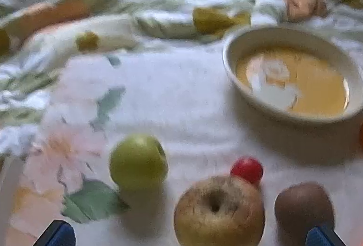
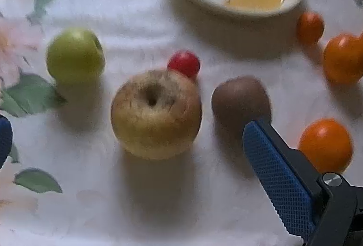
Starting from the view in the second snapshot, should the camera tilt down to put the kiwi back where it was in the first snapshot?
no

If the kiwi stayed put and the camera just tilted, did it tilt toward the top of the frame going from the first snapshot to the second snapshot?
no

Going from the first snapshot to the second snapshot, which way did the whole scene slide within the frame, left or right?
left

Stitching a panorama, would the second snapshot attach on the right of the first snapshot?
yes

